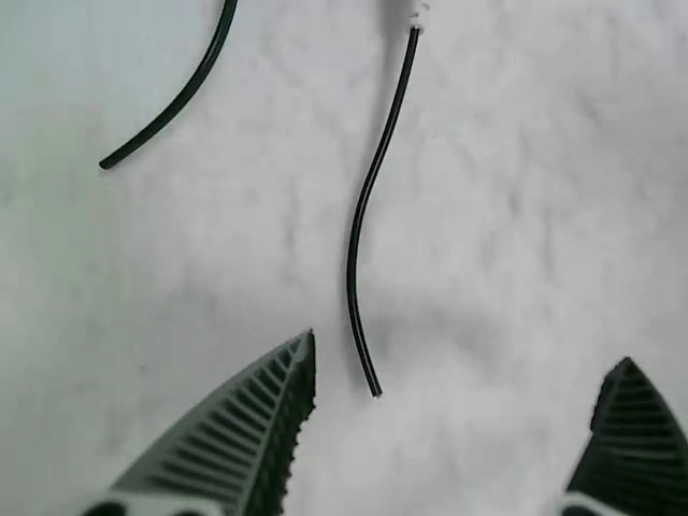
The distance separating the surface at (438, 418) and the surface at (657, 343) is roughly seventy-three millimetres.
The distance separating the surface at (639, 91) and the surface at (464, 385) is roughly one hundred thirteen millimetres.
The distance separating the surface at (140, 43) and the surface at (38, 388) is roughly one hundred twenty-nine millimetres.
